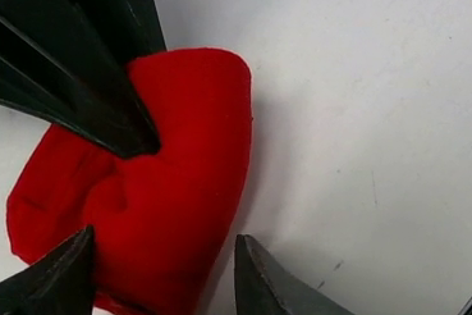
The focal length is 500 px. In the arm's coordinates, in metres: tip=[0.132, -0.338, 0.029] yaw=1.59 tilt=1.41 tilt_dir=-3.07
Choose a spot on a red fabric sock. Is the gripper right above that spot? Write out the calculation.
Red fabric sock: at (160, 209)
Spot straight below the gripper: (166, 243)
Offset right in the image ~ 0.002 m
Offset up in the image ~ 0.006 m
Image right, in the arm's axes = (cos(yaw), sin(yaw)) = (cos(1.59), sin(1.59)) = (-0.019, 1.000)
Image up, in the arm's axes = (-sin(yaw), cos(yaw)) = (-1.000, -0.019)
Move = offset right * image right + offset up * image up = 0.002 * (-0.019, 1.000) + 0.006 * (-1.000, -0.019) = (-0.006, 0.002) m
Goal = tip + move = (0.132, -0.338) + (-0.006, 0.002) = (0.126, -0.336) m
Length of the move = sqrt((-0.006)**2 + 0.002**2) = 0.006 m
Lined up (within 0.02 m)? 0.006 < 0.02, so yes
